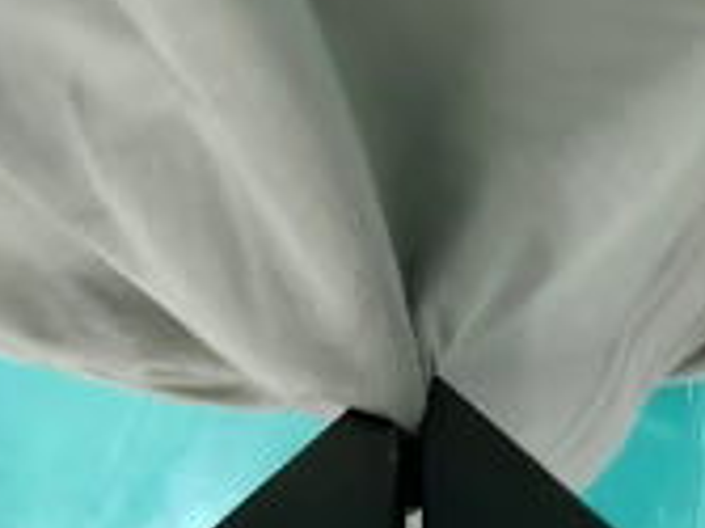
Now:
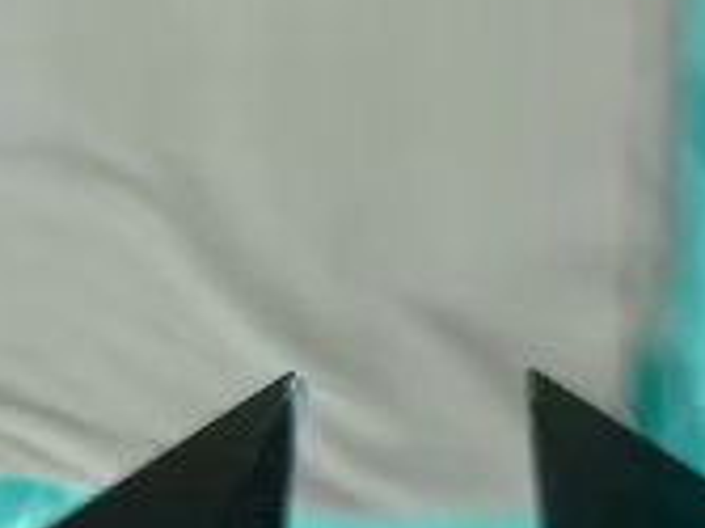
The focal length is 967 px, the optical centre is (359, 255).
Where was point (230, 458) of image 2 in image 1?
on the gripper
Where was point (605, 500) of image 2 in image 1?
on the gripper
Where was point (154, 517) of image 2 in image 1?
on the gripper
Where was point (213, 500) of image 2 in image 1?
on the gripper
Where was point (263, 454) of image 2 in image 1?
on the gripper
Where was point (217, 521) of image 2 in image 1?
on the gripper
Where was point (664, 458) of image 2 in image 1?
on the gripper
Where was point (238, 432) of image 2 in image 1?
on the gripper
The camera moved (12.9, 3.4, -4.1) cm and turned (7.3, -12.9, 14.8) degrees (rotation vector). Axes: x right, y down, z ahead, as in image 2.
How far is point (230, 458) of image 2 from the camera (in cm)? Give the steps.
Match in image 1: it moves with the camera, so can't triangulate
Depth ≈ 12.9 cm
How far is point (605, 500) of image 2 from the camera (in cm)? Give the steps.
Match in image 1: it moves with the camera, so can't triangulate
Depth ≈ 13.1 cm
